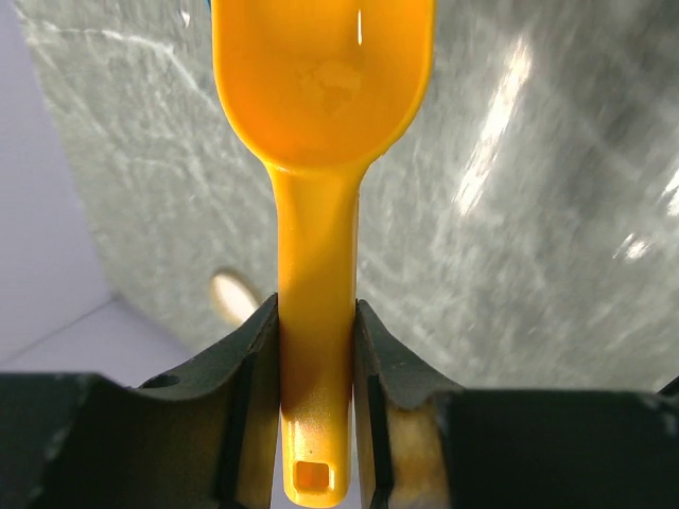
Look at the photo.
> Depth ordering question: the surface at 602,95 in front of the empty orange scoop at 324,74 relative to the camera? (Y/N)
N.
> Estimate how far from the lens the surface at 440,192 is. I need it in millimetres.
~277 millimetres.
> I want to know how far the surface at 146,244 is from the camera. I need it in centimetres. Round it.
~57 centimetres.
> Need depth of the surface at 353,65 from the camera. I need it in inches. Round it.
~4 inches.
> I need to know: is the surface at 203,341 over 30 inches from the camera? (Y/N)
N.
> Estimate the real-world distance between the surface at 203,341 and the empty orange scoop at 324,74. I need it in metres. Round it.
~0.59 metres.
